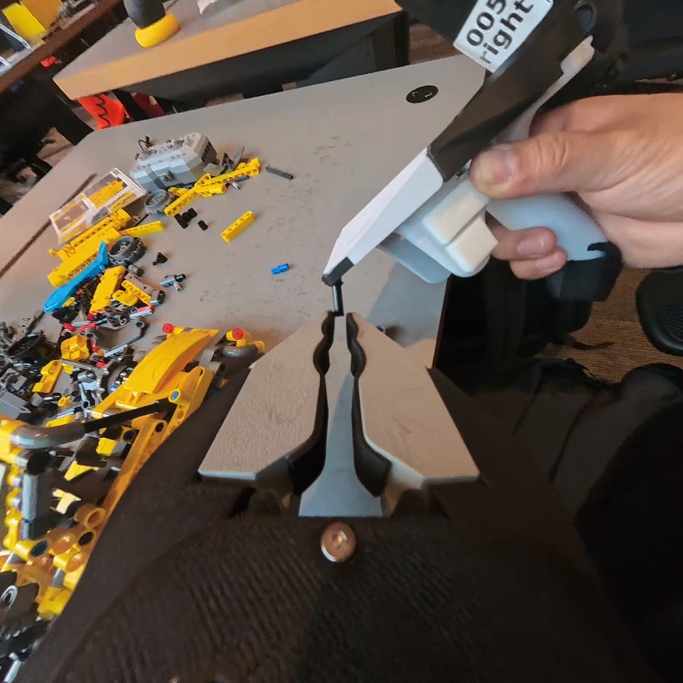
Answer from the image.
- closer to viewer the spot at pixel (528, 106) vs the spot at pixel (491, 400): spot at pixel (528, 106)
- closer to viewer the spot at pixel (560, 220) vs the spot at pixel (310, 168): spot at pixel (560, 220)
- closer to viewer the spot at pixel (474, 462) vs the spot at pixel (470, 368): spot at pixel (474, 462)
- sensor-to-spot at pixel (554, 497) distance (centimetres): 6.1
